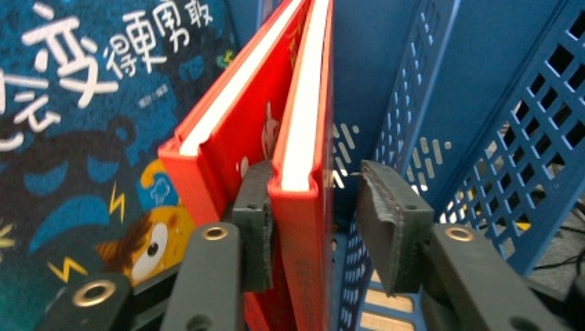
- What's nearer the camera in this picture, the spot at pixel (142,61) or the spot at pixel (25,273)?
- The spot at pixel (25,273).
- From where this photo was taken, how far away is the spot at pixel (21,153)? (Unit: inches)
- About 4.7 inches.
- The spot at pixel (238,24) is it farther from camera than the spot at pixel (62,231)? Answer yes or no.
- Yes.
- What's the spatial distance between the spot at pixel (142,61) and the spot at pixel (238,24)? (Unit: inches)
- About 3.6 inches.
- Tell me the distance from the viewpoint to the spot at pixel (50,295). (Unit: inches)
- About 5.3 inches.
